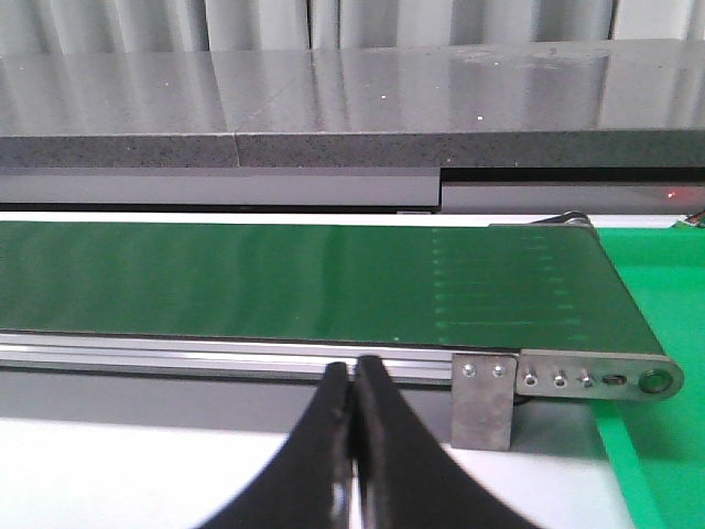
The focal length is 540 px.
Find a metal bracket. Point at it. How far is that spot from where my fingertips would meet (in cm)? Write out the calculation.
Where the fingertips would meet: at (359, 399), depth ≈ 11.7 cm
Metal bracket: at (483, 377), depth ≈ 28.4 cm
Forward = object depth - fingertip depth = 28.4 - 11.7 = 16.7 cm
Right of the fingertips ≈ 6.6 cm
Down from the fingertips ≈ 3.3 cm
Distance = √(forward² + right² + down²) = √(16.7² + 6.6² + 3.3²) = 18.3 cm
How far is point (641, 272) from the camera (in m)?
0.446
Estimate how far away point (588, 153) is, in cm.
51.3
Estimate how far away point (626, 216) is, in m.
0.538
